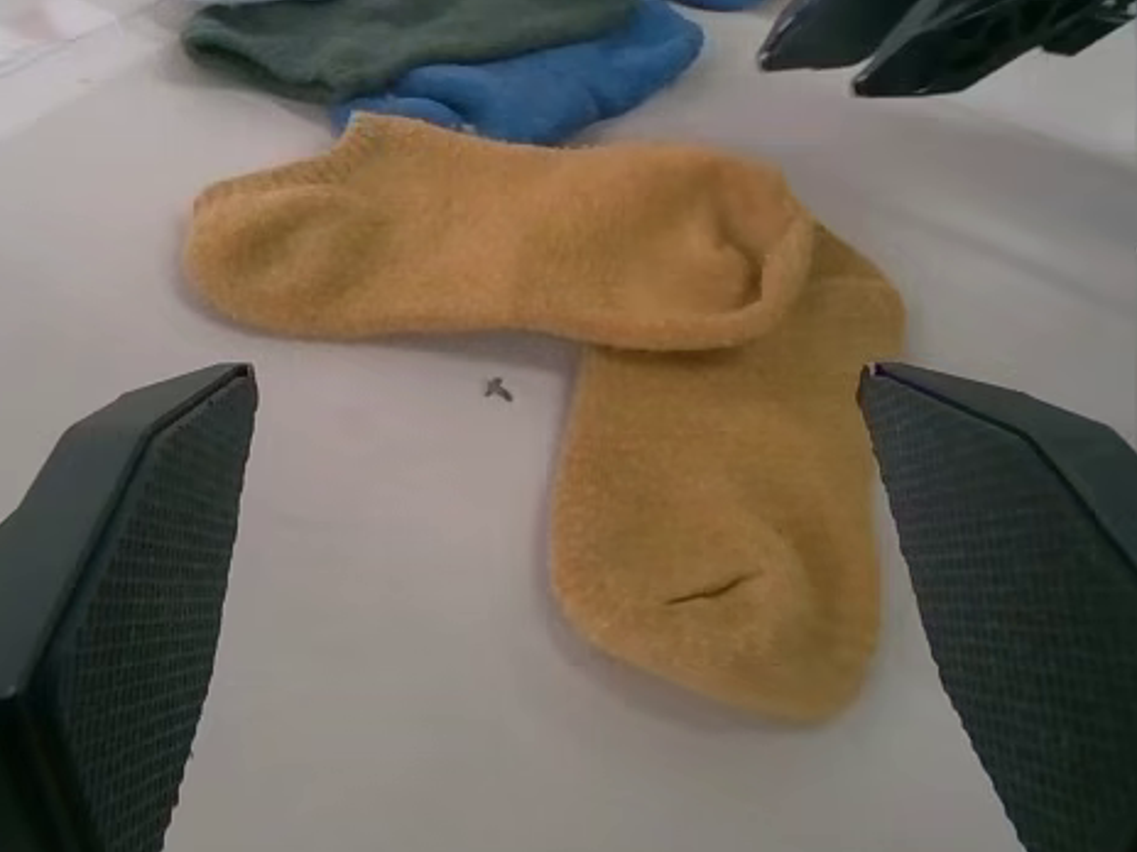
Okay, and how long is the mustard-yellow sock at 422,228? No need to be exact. roughly 17 cm
